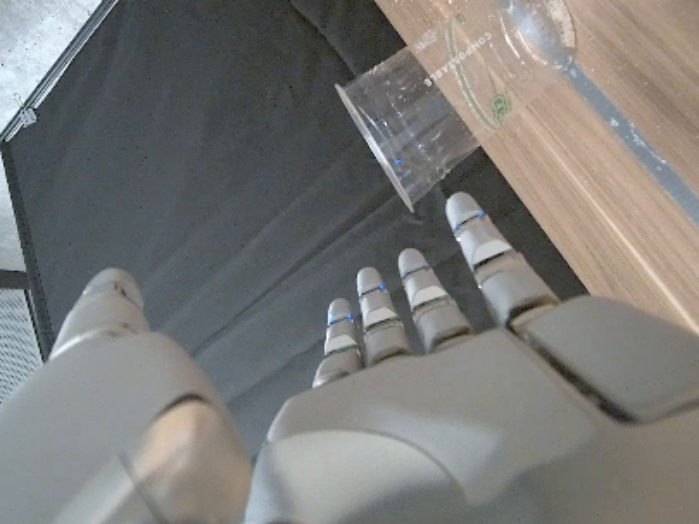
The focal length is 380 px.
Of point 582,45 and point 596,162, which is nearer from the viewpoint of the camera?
point 582,45

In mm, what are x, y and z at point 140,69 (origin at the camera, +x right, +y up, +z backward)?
(-448, 379, -787)

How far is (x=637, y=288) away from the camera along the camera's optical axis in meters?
0.34

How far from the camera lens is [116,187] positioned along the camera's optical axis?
758mm

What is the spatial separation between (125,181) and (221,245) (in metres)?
0.29

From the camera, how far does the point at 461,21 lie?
8.95 inches

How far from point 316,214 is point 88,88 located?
68.3 cm

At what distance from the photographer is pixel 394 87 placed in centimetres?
22.4

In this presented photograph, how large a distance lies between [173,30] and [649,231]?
86.2 centimetres

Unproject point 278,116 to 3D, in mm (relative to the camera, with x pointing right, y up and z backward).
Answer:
(-121, 226, -638)

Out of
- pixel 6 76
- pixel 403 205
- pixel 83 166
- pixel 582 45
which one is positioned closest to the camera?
pixel 582 45

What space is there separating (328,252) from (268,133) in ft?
0.74

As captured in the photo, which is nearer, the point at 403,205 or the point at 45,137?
the point at 403,205

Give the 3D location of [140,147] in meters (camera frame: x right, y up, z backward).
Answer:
(-0.426, 0.215, -0.749)

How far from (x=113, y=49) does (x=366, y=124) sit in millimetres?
903

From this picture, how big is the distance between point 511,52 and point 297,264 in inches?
16.30

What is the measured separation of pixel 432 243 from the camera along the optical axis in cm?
52.3

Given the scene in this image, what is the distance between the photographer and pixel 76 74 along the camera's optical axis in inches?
34.25

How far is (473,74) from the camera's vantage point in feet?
0.73

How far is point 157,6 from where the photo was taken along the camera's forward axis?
79.5 cm

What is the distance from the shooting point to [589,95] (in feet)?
0.81

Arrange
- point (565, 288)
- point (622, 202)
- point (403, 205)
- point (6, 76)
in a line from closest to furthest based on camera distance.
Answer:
point (622, 202), point (565, 288), point (403, 205), point (6, 76)

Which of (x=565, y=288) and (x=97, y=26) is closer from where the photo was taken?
(x=565, y=288)
